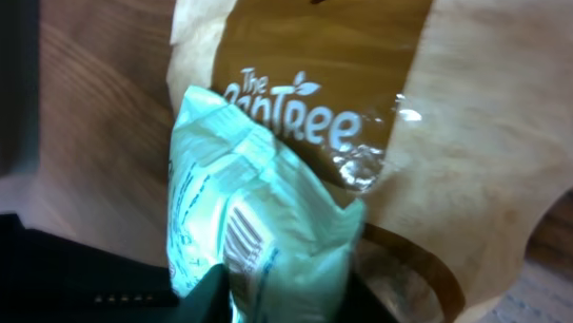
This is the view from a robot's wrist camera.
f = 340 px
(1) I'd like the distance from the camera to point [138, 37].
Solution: Approximately 19.4cm.
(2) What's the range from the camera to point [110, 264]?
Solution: Maybe 12.8cm.
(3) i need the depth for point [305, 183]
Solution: Approximately 9.5cm.
